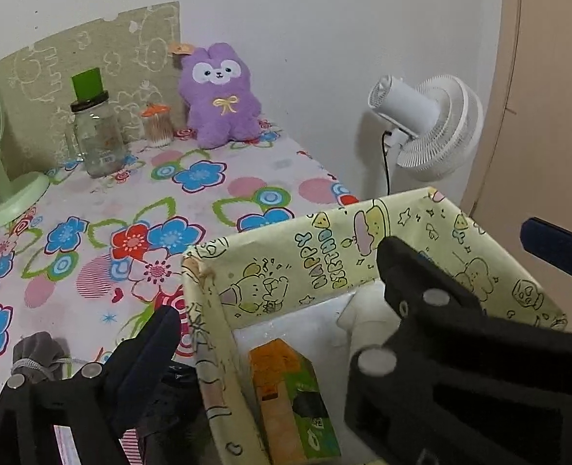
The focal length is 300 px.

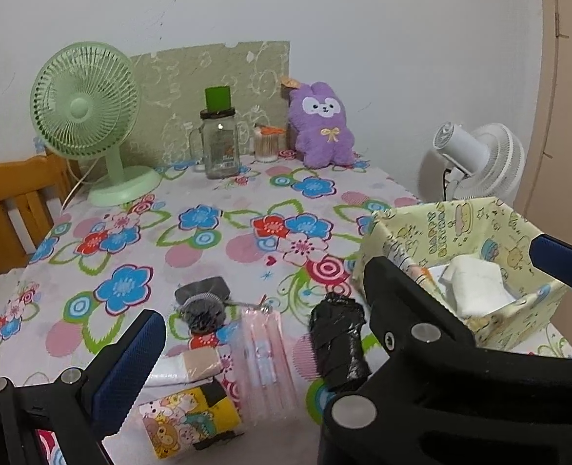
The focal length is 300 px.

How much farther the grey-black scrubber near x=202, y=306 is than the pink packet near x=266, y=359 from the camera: 4.0 cm.
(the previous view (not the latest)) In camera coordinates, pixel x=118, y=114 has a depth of 53.2 cm.
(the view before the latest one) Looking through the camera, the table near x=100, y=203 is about 39.5 cm away.
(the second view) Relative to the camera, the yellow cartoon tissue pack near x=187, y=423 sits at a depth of 18.3 cm.
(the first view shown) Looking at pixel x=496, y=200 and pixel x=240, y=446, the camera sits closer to pixel x=240, y=446.
